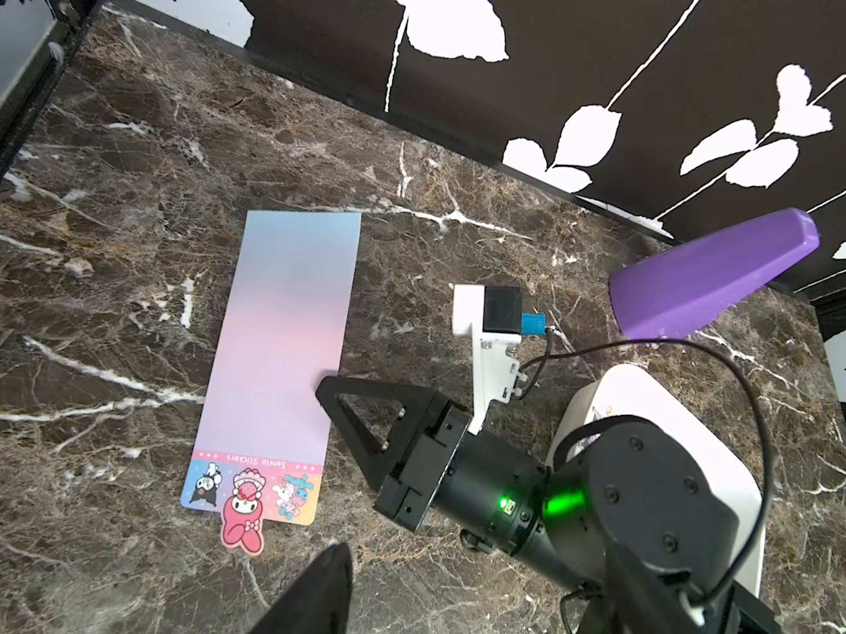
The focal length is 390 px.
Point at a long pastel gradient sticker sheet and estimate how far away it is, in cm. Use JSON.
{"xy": [281, 338], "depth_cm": 33.2}
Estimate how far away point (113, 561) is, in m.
0.250
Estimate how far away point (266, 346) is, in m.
0.326
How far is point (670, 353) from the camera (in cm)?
54.1
